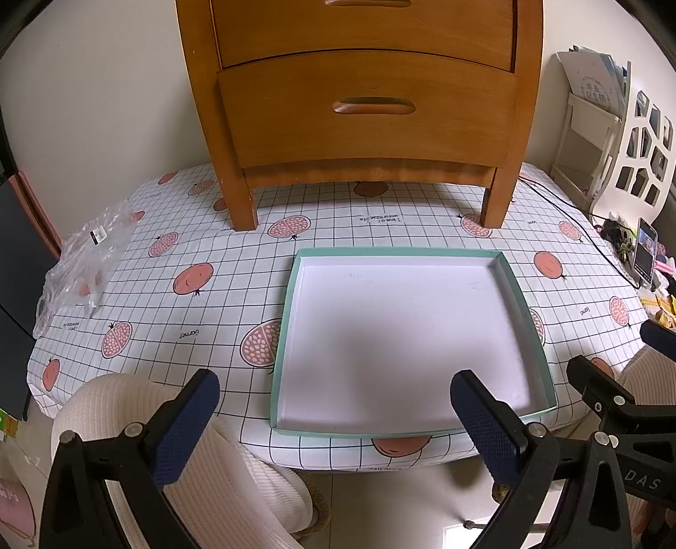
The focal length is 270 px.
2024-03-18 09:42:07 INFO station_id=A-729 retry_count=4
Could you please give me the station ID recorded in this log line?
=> A-729
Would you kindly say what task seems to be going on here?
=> Possibly getting ready to use the drawers or tray
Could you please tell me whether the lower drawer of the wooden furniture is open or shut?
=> Shut
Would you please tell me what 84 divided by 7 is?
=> 84 divided by 7 is 12.
Quick one: depth of the shallow white tray at (317,428), in millimetres? No need to be exact. Leave out the unit.
=> 231
Can you tell how far the wooden nightstand at (357,121) is from the camera, in millimetres? No need to be exact. Leave out the unit.
=> 301
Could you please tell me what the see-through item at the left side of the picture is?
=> It is a crumpled clear plastic bag with a small label on it.
Give me the depth of the grid-patterned cloth at (192,308). I need it in millimetres. No need to be exact. Leave out the unit.
=> 339
